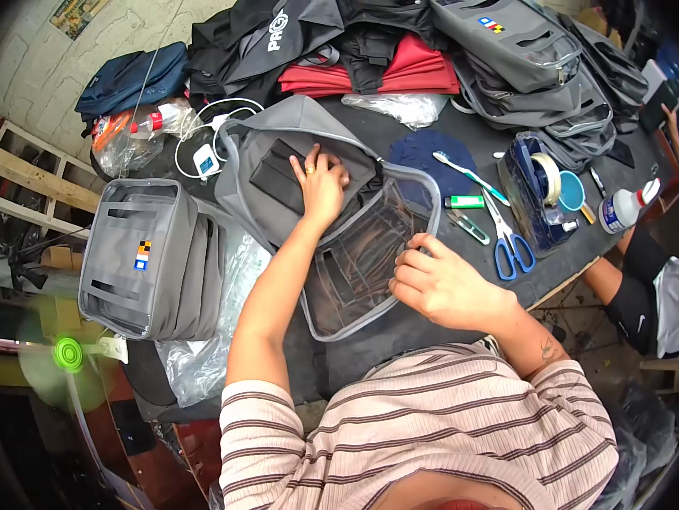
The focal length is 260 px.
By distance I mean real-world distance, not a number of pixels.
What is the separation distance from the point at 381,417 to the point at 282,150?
0.429 metres

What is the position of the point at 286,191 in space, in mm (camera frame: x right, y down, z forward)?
(-93, -113, 448)

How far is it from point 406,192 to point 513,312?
19.0 centimetres

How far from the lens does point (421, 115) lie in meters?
0.484

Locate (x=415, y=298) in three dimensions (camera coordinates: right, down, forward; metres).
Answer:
(0.075, 0.043, 0.248)

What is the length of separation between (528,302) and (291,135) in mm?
534

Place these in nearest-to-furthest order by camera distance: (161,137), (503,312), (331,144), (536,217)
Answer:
(503,312) → (536,217) → (331,144) → (161,137)

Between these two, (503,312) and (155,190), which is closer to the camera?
(503,312)

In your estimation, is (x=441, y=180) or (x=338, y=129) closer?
(x=338, y=129)

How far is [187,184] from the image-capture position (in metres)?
0.614

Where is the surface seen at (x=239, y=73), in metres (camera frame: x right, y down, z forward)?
(-0.244, -0.447, 0.494)

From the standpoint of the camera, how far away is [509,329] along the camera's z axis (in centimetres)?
23.6

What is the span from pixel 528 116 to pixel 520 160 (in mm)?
121

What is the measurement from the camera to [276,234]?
450 mm

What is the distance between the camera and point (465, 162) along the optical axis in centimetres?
45.8

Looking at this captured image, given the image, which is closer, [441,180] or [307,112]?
[307,112]

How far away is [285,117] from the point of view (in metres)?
0.358

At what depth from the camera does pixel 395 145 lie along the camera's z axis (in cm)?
49.8

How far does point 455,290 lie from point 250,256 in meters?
0.413

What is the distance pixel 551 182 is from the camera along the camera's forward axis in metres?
0.307

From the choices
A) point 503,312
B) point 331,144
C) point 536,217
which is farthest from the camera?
point 331,144

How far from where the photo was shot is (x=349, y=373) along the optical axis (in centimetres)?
43.8

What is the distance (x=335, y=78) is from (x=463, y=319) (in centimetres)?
52.9
